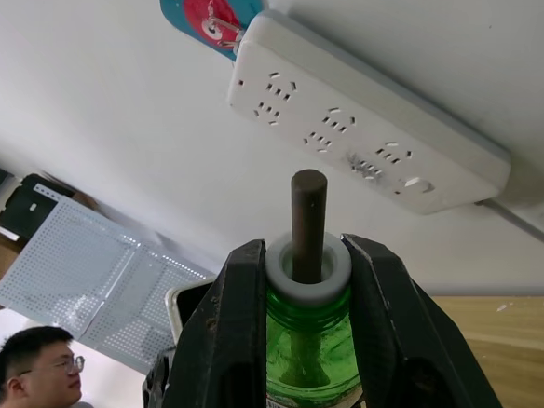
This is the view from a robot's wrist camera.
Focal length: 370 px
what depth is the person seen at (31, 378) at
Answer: 92.1 cm.
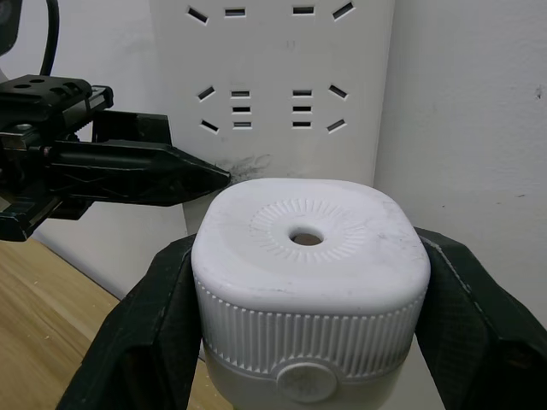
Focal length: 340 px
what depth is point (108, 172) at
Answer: 13.1 cm.
